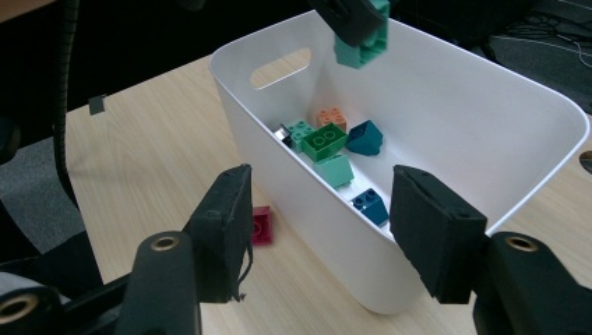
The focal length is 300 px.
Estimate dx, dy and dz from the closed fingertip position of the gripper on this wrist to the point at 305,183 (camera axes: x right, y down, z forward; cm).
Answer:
(-0.2, 0.4, 8.9)

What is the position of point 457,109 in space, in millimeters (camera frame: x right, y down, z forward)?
(152, -54, 283)

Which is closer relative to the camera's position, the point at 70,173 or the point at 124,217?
the point at 124,217

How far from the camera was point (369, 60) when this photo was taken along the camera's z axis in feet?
0.630

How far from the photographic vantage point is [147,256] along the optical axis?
62 millimetres

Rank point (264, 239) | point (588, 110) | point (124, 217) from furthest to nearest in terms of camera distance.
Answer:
point (588, 110)
point (124, 217)
point (264, 239)

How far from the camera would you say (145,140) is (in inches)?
16.64

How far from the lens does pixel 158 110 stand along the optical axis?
1.519ft

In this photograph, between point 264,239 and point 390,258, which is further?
point 264,239

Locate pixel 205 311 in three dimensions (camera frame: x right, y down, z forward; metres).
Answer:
(-0.081, 0.131, 0.273)

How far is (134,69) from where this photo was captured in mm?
1008

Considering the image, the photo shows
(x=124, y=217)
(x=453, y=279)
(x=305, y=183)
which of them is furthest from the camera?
(x=124, y=217)

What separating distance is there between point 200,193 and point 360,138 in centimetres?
20.0

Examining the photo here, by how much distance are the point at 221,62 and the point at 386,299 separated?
244 millimetres

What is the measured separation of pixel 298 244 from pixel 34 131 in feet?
4.064

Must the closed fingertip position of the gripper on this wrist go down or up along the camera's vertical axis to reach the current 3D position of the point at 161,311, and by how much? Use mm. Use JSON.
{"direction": "down", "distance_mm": 17}

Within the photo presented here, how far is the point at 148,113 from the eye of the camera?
0.459 m

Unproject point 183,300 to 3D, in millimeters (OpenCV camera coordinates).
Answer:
(-19, 23, 51)

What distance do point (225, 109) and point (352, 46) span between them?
146 millimetres

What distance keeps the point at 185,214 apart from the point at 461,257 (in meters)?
0.320

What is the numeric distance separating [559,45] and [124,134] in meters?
2.159

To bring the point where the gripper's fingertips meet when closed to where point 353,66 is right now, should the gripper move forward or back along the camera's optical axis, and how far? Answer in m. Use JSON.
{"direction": "forward", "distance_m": 0.082}

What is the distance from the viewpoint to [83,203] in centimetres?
35.9

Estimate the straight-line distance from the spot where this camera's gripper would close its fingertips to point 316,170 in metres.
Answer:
0.229

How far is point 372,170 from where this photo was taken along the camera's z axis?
0.359m

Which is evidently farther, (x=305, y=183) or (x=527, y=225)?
(x=527, y=225)

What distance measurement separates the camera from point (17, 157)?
128.9cm
